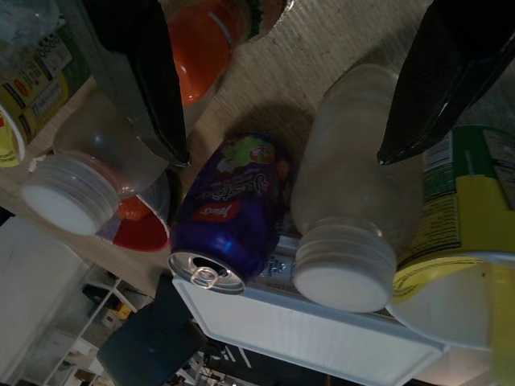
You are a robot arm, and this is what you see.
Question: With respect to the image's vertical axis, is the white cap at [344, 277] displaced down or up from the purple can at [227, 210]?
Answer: down

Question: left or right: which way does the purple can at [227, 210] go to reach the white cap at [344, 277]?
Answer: right

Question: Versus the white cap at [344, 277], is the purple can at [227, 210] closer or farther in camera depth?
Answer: farther

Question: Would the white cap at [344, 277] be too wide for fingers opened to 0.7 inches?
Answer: Yes.

